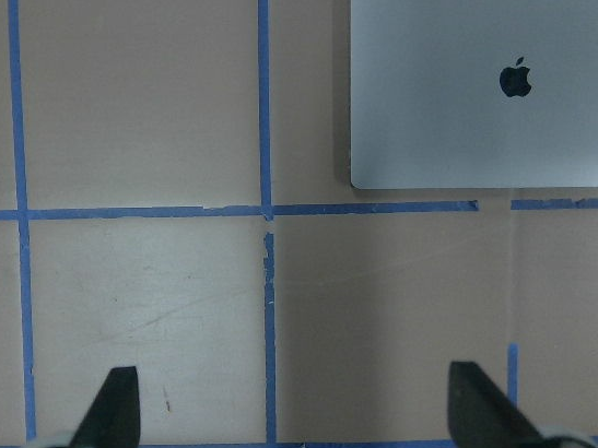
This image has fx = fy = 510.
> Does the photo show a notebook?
Yes
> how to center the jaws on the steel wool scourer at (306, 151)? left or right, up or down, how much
Can't see any steel wool scourer
